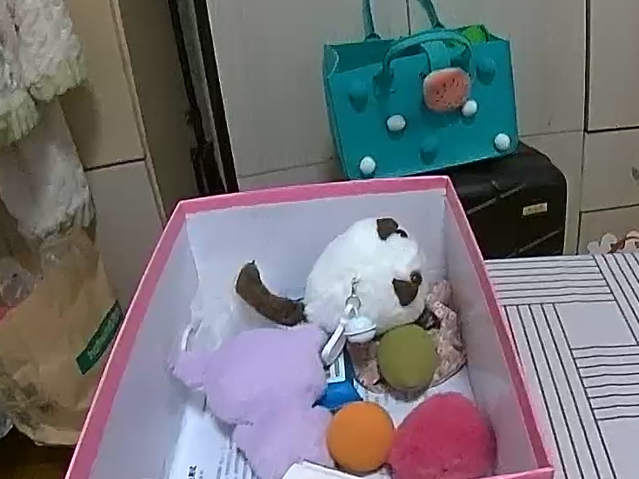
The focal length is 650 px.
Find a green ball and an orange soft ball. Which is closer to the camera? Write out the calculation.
Green ball: at (407, 355), depth ≈ 42.5 cm
Orange soft ball: at (363, 429), depth ≈ 37.7 cm
Depths: 37.7 < 42.5
Closer to the camera: orange soft ball
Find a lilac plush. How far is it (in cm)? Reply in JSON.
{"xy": [262, 382], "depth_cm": 38.8}
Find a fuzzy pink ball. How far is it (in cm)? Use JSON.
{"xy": [445, 442], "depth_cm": 36.4}
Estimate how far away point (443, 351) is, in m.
0.45
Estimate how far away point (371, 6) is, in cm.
101.3
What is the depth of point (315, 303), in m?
0.43
